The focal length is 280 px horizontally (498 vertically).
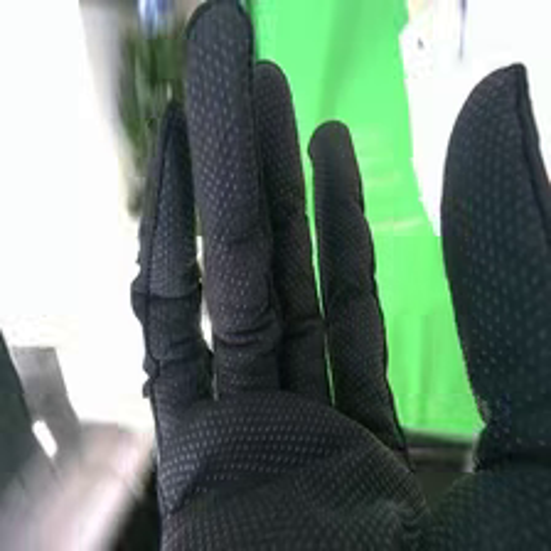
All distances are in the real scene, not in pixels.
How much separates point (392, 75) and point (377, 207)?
252mm

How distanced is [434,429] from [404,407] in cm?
12.7

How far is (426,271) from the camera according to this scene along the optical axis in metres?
1.01

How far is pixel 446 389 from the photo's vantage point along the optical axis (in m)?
1.10

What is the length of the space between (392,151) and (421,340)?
1.452 ft

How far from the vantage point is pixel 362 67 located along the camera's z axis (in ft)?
2.98

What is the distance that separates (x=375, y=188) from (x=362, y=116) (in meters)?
0.15

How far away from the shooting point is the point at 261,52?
3.119 ft

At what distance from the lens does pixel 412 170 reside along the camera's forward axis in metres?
0.95

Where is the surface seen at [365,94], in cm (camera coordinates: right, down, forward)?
(28.9, -33.5, 92.4)

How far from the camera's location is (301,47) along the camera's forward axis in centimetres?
92.5

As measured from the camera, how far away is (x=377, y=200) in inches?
39.07

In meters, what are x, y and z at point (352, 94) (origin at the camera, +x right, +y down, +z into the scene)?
(0.249, -0.337, 0.929)

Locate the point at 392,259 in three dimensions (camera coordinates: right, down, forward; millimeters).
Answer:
(423, -28, 1030)

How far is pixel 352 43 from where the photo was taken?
2.948ft

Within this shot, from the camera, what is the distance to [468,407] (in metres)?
1.09

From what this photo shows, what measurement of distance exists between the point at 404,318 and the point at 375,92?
1.637 feet
